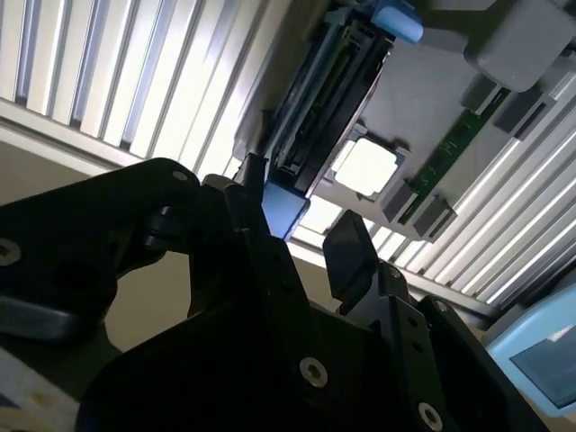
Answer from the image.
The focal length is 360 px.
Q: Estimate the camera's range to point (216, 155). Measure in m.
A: 0.305
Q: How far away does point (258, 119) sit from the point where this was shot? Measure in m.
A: 0.283
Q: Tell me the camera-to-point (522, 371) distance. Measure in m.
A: 0.417
